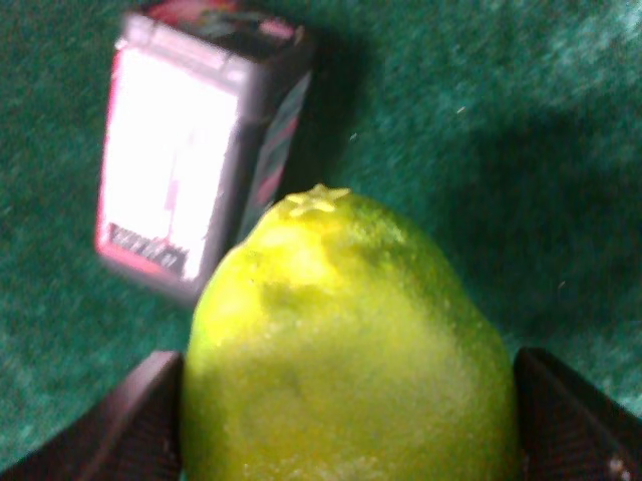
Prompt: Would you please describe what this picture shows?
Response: A shiny yellow-green object with a small star-shaped tip sits between dark gripper fingers, next to a dark box-shaped item with a pale front on a green surface.

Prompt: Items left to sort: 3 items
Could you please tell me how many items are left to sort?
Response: 3 items

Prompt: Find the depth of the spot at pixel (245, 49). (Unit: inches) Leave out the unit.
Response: 5.8

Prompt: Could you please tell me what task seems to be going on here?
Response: A gripper seems to be picking up or holding a rounded yellow-green object.

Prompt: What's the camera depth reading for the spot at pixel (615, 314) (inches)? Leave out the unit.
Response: 7.7

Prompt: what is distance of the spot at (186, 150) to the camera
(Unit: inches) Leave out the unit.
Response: 6.1

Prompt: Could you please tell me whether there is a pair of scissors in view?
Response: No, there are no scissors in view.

